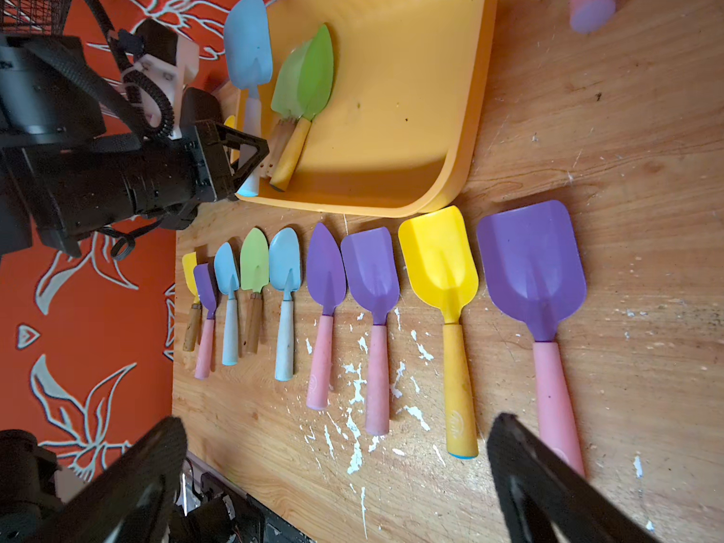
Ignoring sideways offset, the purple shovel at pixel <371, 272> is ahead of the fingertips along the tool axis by 25.8 cm.
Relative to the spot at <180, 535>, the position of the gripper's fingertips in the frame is higher.
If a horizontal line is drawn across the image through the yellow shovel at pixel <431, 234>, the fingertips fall below it.
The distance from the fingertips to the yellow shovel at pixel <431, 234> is 24.9 cm.
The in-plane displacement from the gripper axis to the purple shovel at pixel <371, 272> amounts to 3.6 cm to the right and 9.8 cm down.
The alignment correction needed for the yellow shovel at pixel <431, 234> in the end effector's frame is 9.0 cm to the right and 4.0 cm down.
